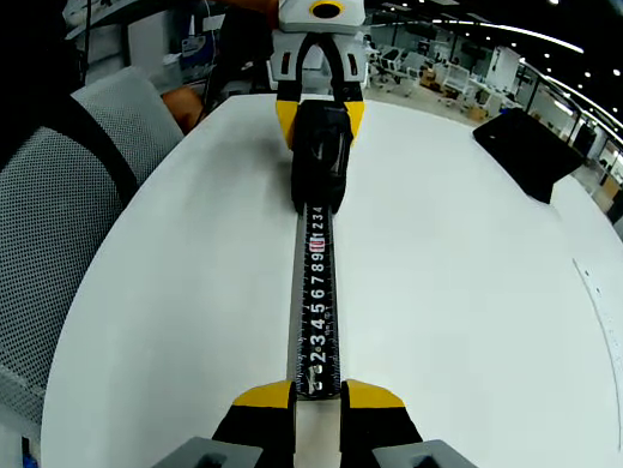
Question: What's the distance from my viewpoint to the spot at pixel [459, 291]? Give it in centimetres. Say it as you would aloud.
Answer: seventeen centimetres

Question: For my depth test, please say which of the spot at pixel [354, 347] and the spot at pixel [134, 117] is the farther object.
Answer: the spot at pixel [134, 117]

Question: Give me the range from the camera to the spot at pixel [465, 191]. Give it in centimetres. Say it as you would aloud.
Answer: twenty-six centimetres

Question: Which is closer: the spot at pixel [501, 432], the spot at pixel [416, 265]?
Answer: the spot at pixel [501, 432]

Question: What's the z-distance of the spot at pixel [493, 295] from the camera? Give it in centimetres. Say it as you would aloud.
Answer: seventeen centimetres

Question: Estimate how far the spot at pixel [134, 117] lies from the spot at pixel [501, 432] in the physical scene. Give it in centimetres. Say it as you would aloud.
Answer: fifty-one centimetres

